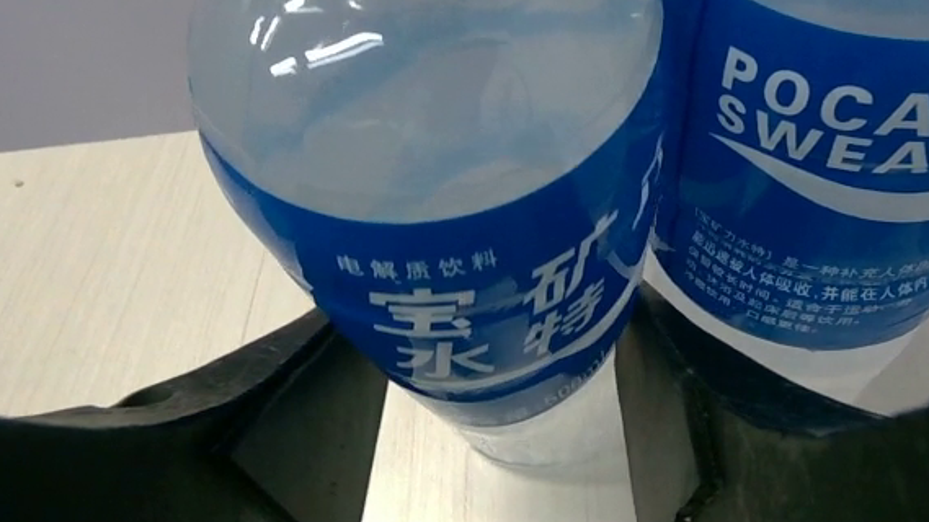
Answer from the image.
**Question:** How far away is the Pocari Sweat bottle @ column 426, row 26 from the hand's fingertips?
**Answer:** 9.4 centimetres in a straight line.

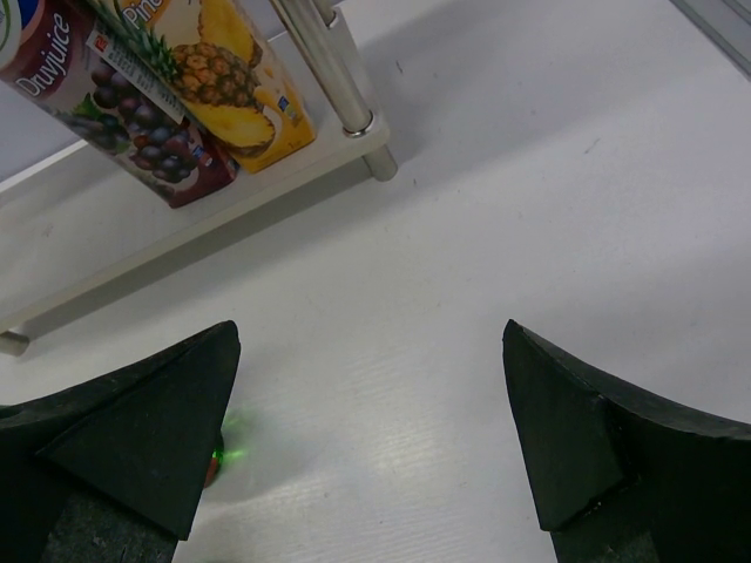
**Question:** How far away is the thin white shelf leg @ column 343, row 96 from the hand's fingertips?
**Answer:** 25.4 centimetres in a straight line.

